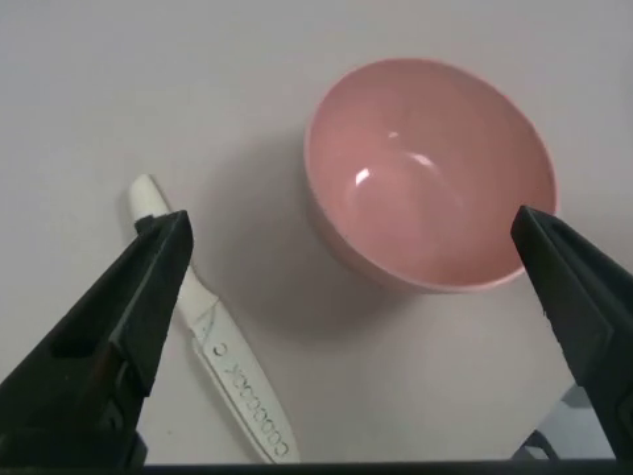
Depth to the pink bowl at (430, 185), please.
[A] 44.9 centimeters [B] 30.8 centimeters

[B] 30.8 centimeters

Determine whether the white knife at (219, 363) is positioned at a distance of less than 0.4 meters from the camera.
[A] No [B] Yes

[B] Yes

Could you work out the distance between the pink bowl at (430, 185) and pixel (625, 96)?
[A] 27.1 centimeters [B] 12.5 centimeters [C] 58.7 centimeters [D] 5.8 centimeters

[A] 27.1 centimeters

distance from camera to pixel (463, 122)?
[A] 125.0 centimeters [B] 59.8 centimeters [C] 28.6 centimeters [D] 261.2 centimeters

[C] 28.6 centimeters

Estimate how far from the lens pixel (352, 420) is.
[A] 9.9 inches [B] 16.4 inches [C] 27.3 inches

[A] 9.9 inches

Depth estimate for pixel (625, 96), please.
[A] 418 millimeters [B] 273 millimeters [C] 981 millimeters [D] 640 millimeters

[A] 418 millimeters

